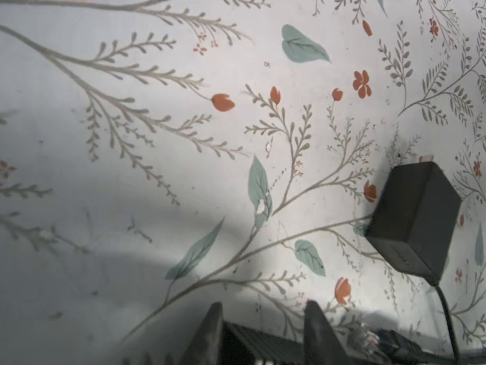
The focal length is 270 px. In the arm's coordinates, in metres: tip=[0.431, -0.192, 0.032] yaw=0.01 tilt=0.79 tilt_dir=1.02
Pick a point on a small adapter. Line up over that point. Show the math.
Small adapter: pixel (409, 233)
Where the gripper would land: (241, 306)
Offset right in the picture ≈ 0.078 m
Offset up in the picture ≈ 0.025 m
Picture right, in the arm's axes = (cos(yaw), sin(yaw)) = (cos(0.01), sin(0.01)) = (1.000, 0.010)
Picture up, in the arm's axes = (-sin(yaw), cos(yaw)) = (-0.010, 1.000)
Move = offset right * picture right + offset up * picture up = 0.078 * (1.000, 0.010) + 0.025 * (-0.010, 1.000) = (0.078, 0.026) m
New position = tip + move = (0.431, -0.192) + (0.078, 0.026) = (0.509, -0.166) m
Distance to move = sqrt(0.078^2 + 0.026^2) = 0.082 m
Lined up before the move (within 0.02 m)? 0.082 >= 0.02, so no
